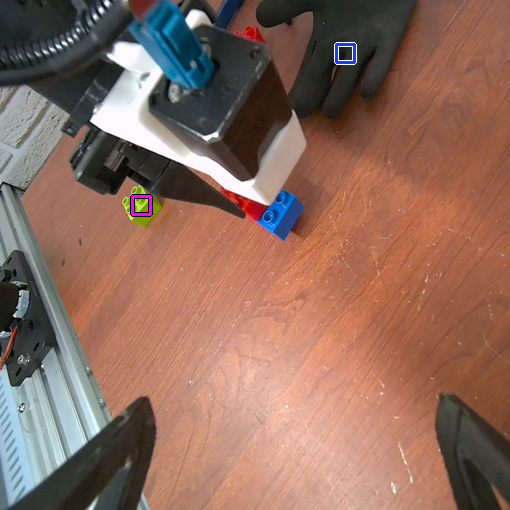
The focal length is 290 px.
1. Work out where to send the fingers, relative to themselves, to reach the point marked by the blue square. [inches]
1.6 to the right / 4.8 up / 9.8 forward
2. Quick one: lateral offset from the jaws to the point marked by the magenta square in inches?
7.0 to the left
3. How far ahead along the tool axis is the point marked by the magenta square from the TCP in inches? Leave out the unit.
9.7
